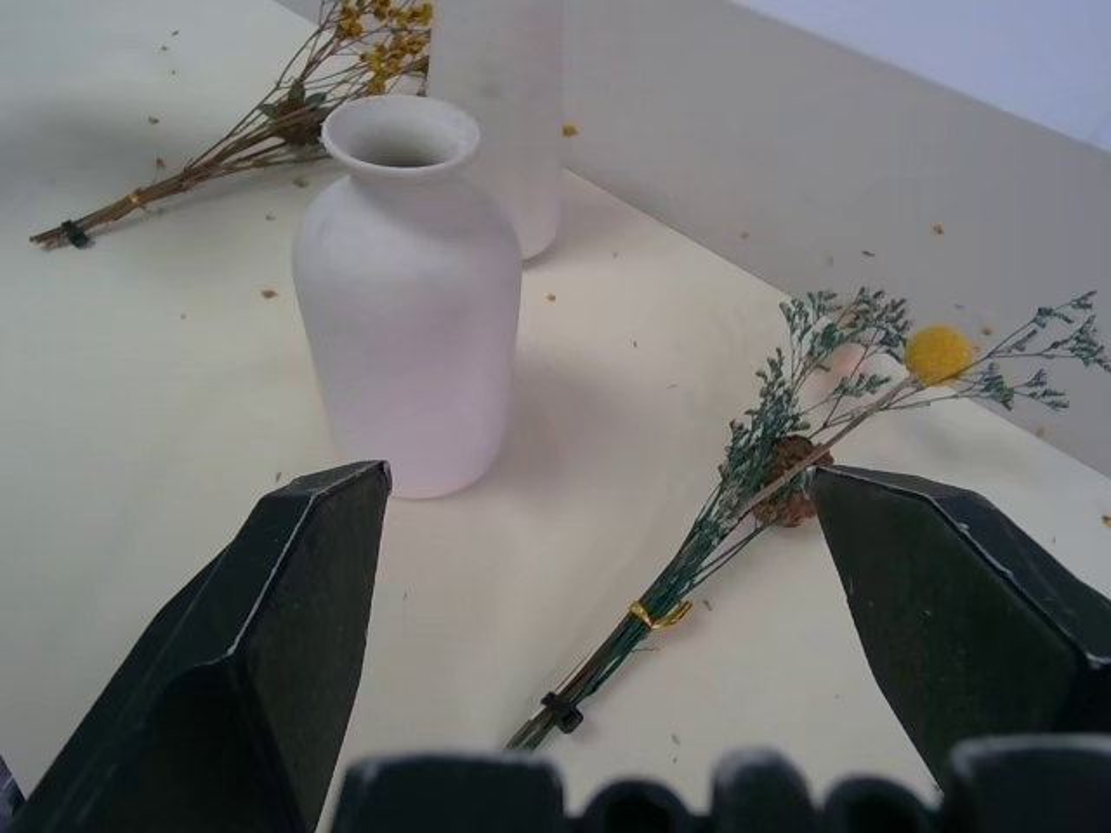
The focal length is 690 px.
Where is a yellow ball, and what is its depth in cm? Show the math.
Position in the image: (940, 351)
Opposite edges: (916, 376), (959, 333)
Apparent size = √((959 − 916)² + (376 − 333)²) = 61 px
Real size ≈ 2.7 cm
Depth = focal length × real size / apparent size = 690 × 2.7 / 61 = 30.5 cm
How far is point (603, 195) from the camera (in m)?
0.465
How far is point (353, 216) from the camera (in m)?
0.208
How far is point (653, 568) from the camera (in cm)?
27.5
